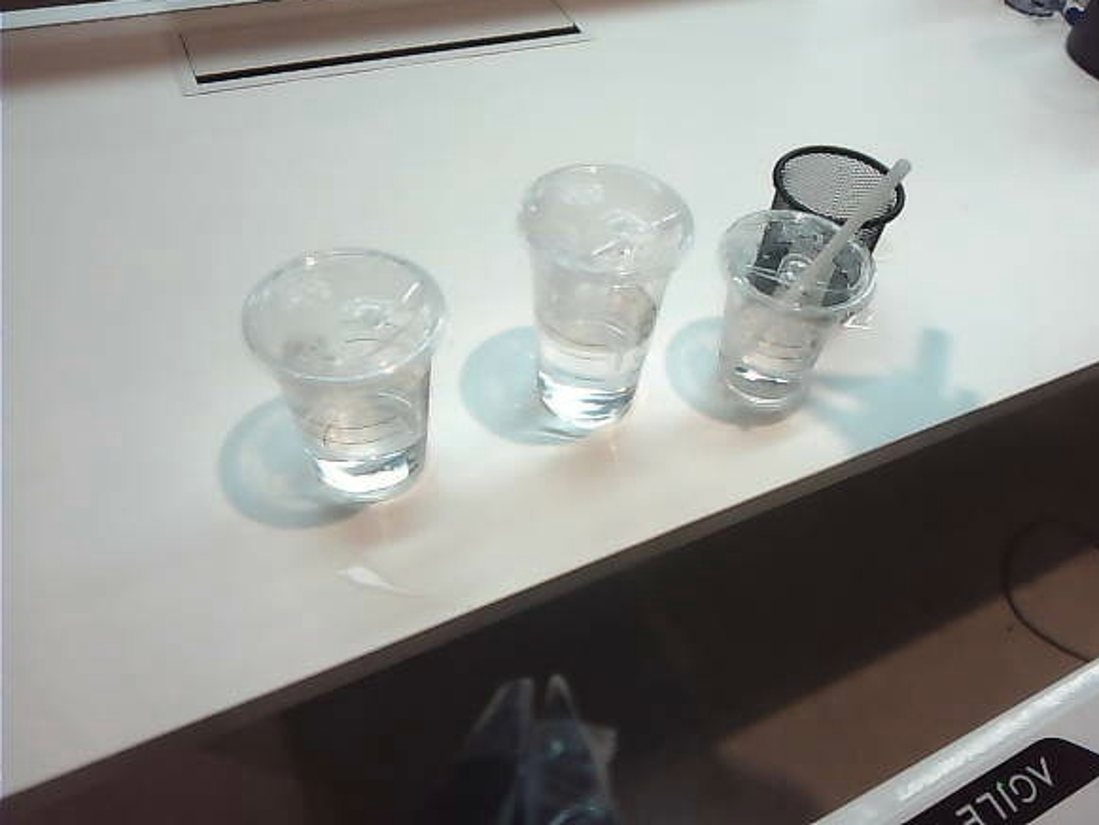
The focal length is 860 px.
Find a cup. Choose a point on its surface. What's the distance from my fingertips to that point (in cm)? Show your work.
Where the fingertips would meet: at (537, 717), depth ≈ 9.5 cm
Cup: at (343, 324), depth ≈ 42.7 cm
Forward = object depth − fingertip depth = 42.7 − 9.5 = 33.2 cm
Right of the fingertips ≈ -12.9 cm
Down from the fingertips ≈ -6.2 cm
Total distance = √(forward² + right² + down²) = √(33.2² + (-12.9)² + (-6.2)²) = 36.2 cm
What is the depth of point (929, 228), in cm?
74.4
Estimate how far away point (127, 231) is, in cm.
62.6
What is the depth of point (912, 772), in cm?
43.4
